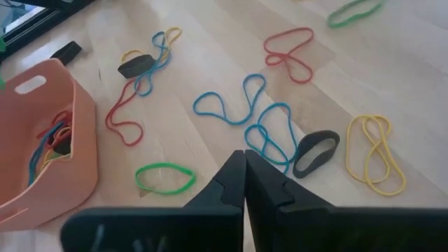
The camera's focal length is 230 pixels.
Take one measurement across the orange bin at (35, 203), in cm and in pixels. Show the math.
True size ≈ 21.0 cm
Edge pixels: (49, 59), (49, 220)
Apparent size = 220 - 59 = 161 px
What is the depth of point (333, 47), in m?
0.27
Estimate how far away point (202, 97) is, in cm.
29.8
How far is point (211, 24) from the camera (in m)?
0.37
